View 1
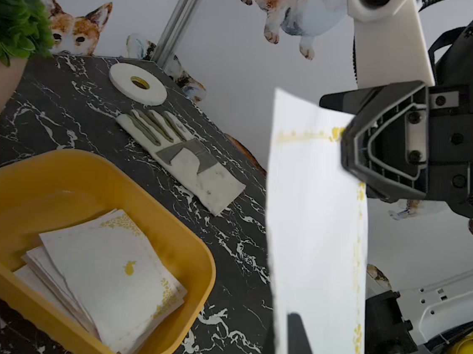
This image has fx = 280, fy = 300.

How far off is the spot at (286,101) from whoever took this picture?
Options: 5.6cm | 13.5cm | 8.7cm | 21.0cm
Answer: 8.7cm
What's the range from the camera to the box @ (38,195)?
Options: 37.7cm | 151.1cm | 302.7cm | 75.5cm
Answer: 37.7cm
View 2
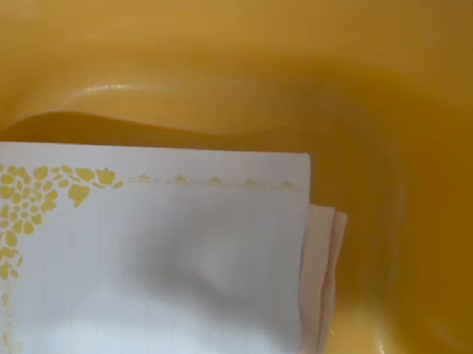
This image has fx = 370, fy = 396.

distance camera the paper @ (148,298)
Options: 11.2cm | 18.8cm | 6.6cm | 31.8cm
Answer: 11.2cm
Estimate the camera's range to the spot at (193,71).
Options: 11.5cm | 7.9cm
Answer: 11.5cm
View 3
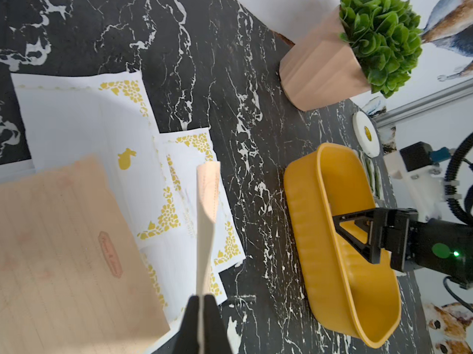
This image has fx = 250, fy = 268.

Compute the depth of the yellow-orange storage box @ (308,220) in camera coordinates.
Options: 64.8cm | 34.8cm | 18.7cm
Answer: 34.8cm
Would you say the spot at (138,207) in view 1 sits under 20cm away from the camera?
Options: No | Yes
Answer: No
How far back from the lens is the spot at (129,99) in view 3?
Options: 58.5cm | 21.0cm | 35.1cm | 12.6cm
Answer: 21.0cm
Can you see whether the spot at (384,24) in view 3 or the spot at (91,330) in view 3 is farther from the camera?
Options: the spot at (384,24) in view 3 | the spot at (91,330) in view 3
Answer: the spot at (384,24) in view 3
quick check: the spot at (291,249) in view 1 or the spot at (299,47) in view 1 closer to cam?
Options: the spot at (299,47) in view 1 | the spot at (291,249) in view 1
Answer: the spot at (291,249) in view 1
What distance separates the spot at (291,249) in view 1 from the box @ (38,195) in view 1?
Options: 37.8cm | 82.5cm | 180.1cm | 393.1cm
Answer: 37.8cm
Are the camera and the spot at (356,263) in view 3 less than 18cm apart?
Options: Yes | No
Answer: No
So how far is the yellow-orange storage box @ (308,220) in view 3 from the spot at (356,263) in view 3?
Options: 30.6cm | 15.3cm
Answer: 15.3cm
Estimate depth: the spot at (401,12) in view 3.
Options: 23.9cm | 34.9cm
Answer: 34.9cm
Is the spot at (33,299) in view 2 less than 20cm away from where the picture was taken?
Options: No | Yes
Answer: Yes
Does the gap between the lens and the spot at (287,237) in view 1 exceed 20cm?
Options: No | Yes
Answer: No
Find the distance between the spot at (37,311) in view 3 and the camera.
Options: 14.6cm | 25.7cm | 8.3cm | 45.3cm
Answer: 14.6cm
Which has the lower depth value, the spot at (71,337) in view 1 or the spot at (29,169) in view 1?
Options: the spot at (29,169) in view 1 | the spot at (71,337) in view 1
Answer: the spot at (71,337) in view 1
